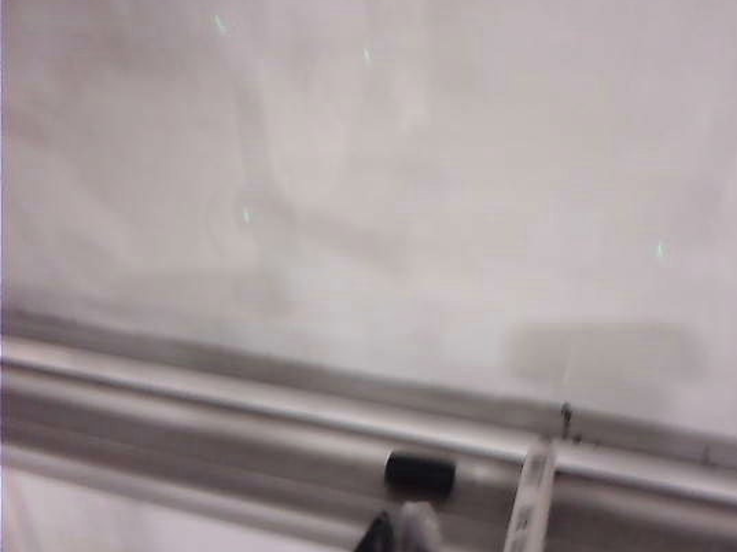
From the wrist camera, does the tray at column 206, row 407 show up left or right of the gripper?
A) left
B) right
A
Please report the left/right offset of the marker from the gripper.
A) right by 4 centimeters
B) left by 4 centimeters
A
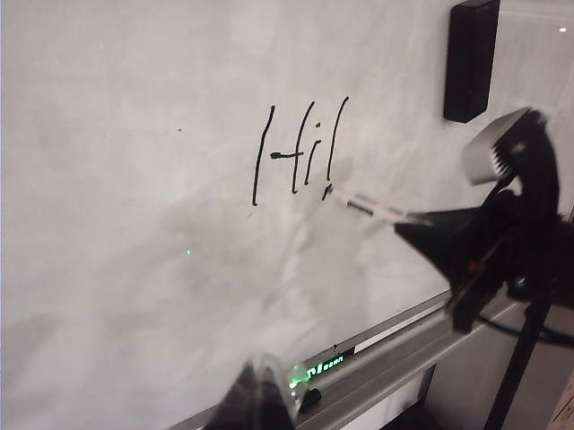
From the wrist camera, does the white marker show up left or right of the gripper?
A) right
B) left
A
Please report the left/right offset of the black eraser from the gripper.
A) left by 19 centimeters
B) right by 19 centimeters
B
